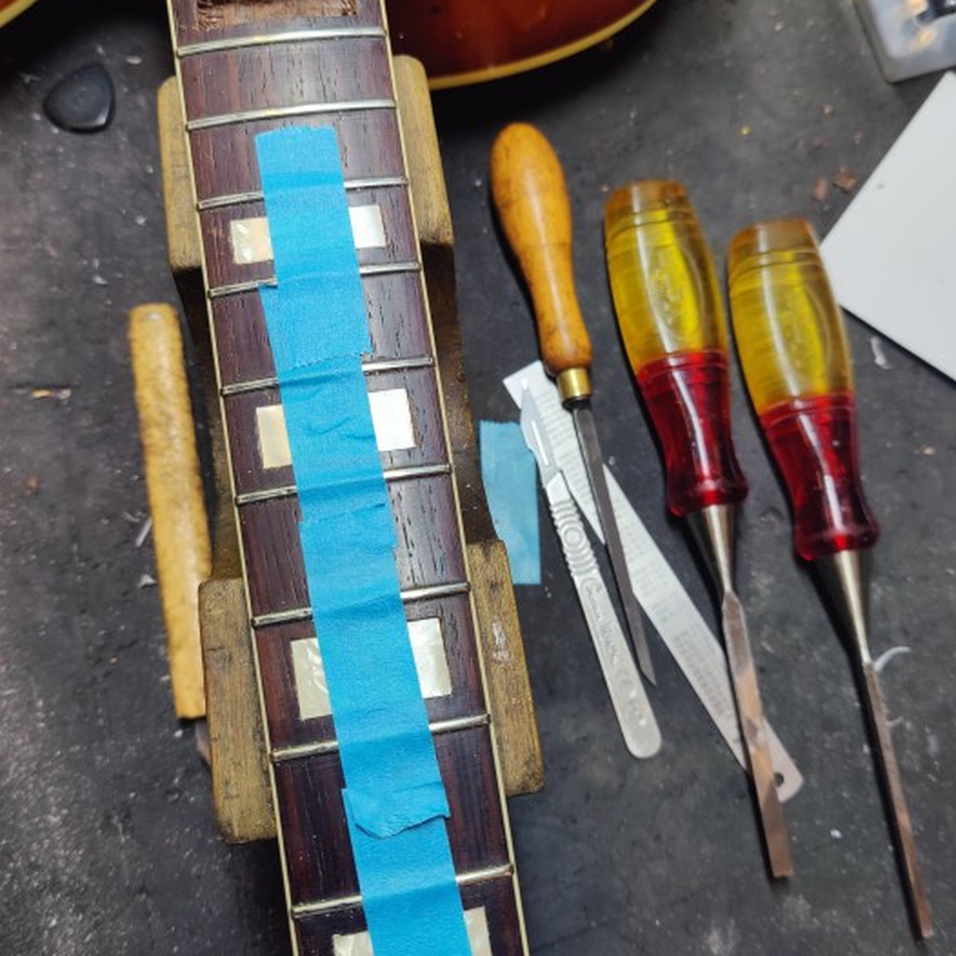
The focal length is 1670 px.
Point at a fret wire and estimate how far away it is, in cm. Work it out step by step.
Location: (358, 898)
Endpoints: (289, 913), (513, 869)
Size in pixels = √((513 − 289)² + (913 − 869)²) = 228 px
Physical size ≈ 4.7 cm
Depth = focal length × physical size / size in pixels = 1670 × 4.7 / 228 = 34.4 cm
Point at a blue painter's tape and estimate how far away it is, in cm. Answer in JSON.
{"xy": [375, 664], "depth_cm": 35.0}
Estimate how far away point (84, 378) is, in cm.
45.2
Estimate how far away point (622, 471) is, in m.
0.450
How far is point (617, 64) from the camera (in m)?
0.475
